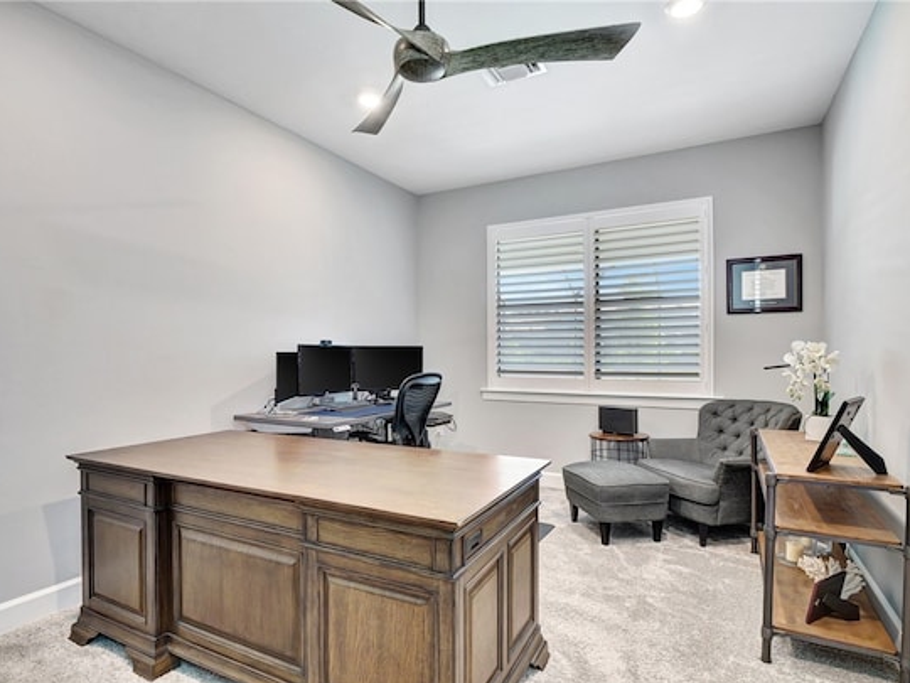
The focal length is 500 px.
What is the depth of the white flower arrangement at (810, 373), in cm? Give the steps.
Edges: (812, 340), (812, 414)
Physical size ≈ 37.8 cm
Apparent size = 414 - 340 = 74 px
Depth = focal length * physical size / apparent size = 500 * 37.8 / 74 = 255.4 cm
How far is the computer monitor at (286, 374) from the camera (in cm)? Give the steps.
Edges: (285, 351), (285, 400)
Physical size ≈ 36.6 cm
Apparent size = 400 - 351 = 49 px
Depth = focal length * physical size / apparent size = 500 * 36.6 / 49 = 373.5 cm
